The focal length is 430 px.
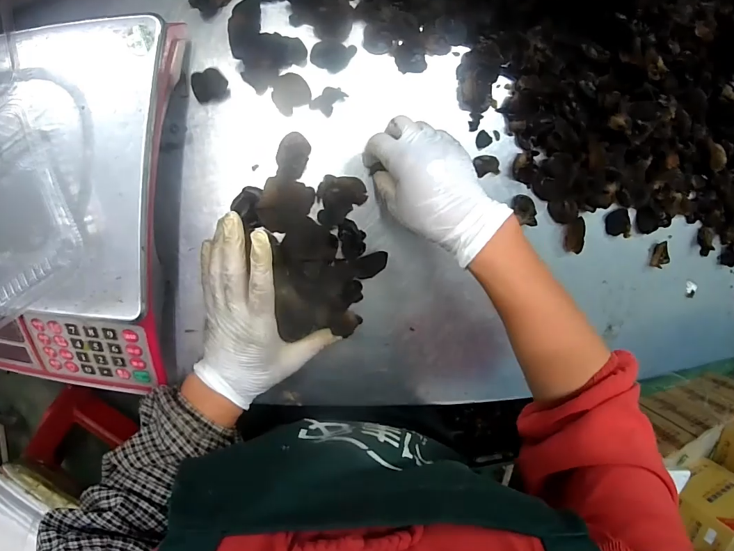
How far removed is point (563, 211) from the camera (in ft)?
1.388

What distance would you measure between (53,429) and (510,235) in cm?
118.5

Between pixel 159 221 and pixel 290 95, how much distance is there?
0.165 m

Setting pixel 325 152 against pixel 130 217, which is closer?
pixel 130 217

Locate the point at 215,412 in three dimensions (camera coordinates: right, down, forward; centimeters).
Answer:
(-12.3, 11.5, 32.5)

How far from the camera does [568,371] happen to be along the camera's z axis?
0.931 feet

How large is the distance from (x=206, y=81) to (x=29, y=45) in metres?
0.160

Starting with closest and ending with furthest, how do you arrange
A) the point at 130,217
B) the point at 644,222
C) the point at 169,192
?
the point at 130,217
the point at 169,192
the point at 644,222

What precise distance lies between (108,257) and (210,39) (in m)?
0.228

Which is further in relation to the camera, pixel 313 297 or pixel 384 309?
pixel 384 309

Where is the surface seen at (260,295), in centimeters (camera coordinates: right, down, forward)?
(-8.0, 1.6, 31.5)

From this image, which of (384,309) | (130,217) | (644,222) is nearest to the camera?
(130,217)

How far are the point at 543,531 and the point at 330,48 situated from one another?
40.7 cm

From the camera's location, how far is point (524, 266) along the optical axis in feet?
0.969

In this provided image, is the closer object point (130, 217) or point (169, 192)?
point (130, 217)

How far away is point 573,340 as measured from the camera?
28.2 centimetres

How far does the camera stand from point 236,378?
0.334 m

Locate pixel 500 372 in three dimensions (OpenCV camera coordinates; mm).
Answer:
(152, 111, 461)

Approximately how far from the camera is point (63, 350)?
0.298 metres

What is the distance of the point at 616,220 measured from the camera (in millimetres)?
442

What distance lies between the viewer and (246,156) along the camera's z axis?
1.175ft

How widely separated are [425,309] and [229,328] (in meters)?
0.188

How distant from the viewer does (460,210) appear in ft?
1.003
